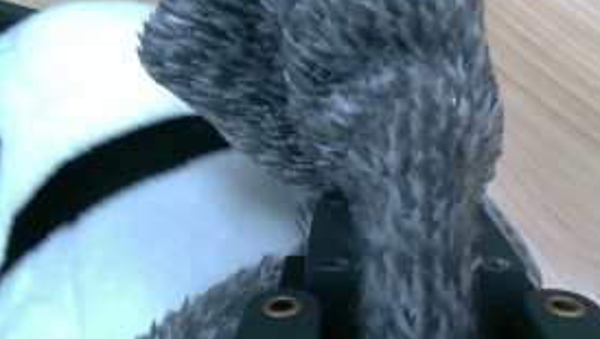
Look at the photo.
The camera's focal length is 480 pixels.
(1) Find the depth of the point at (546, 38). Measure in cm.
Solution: ~25.1 centimetres
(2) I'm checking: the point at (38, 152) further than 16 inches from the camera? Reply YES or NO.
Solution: NO
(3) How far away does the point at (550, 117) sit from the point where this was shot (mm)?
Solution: ~230 millimetres
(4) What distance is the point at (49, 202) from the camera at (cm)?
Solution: ~16.1 centimetres
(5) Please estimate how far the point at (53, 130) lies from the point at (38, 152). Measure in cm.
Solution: ~0.9 centimetres
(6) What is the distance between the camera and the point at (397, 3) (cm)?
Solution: ~8.0 centimetres
